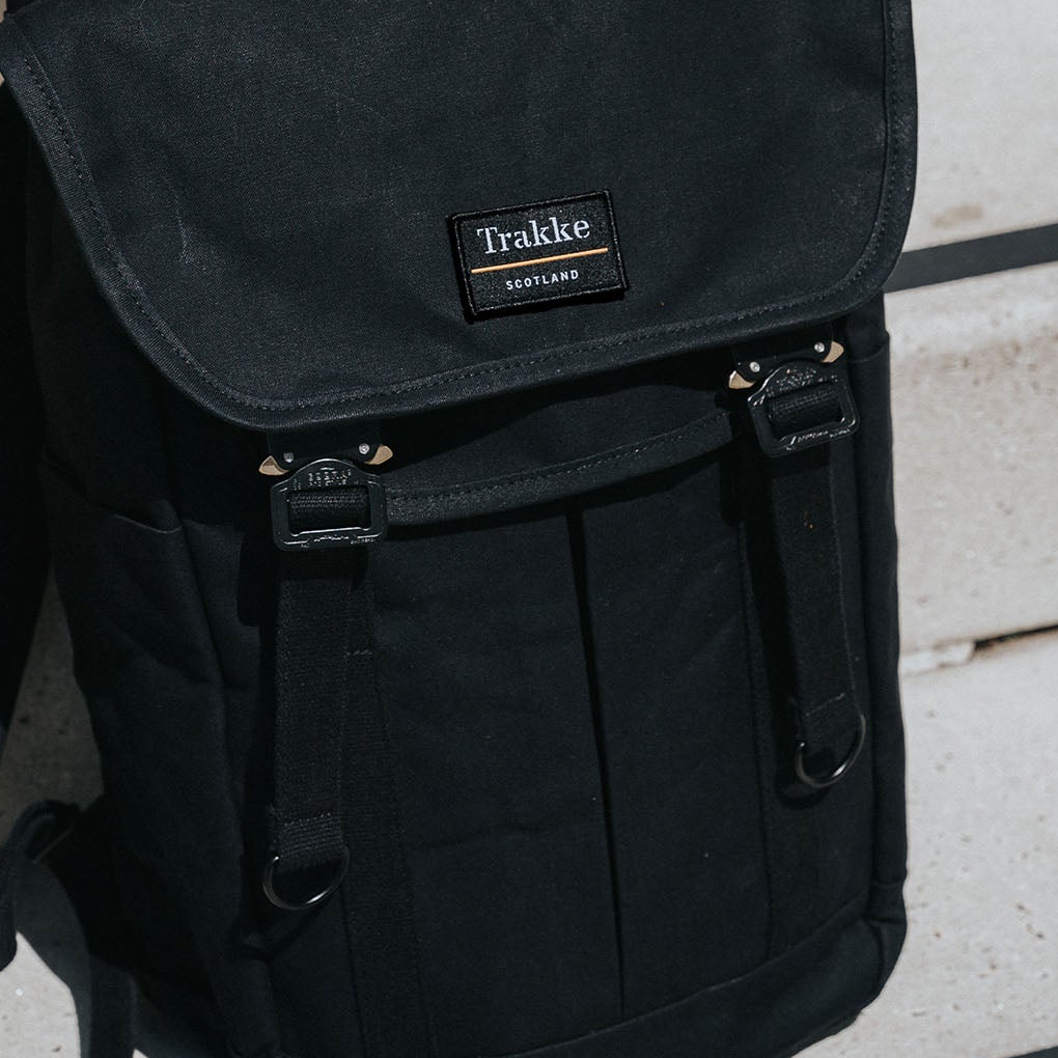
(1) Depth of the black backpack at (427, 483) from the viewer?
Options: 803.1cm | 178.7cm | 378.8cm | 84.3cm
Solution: 84.3cm
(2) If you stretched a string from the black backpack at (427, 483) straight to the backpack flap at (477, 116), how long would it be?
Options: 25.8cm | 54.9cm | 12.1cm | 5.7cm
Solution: 12.1cm
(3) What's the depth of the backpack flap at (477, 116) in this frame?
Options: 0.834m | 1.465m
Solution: 0.834m
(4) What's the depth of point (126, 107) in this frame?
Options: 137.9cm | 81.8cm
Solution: 81.8cm
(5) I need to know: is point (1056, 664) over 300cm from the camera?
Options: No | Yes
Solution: No
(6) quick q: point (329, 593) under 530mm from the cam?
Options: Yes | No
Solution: No
